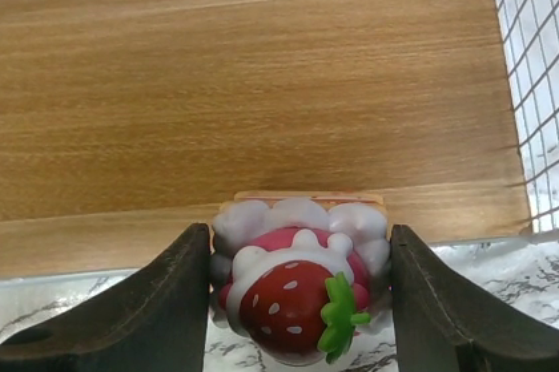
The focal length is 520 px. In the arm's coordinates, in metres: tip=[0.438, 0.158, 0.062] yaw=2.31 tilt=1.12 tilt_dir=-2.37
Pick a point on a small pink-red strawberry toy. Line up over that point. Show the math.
Small pink-red strawberry toy: at (294, 278)
Spot straight below the gripper: (304, 240)
Offset right in the image ≈ 0.001 m
Offset up in the image ≈ -0.012 m
Image right, in the arm's axes = (cos(yaw), sin(yaw)) = (cos(2.31), sin(2.31)) = (-0.674, 0.739)
Image up, in the arm's axes = (-sin(yaw), cos(yaw)) = (-0.739, -0.674)
Move = offset right · image right + offset up · image up = 0.001 · (-0.674, 0.739) + (-0.012) · (-0.739, -0.674) = (0.008, 0.009) m
New position = tip + move = (0.438, 0.158) + (0.008, 0.009) = (0.446, 0.167) m
Length of the move = √(0.008² + 0.009²) = 0.012 m
Lined up to begin with (within 0.02 m)? 0.012 < 0.02, so yes
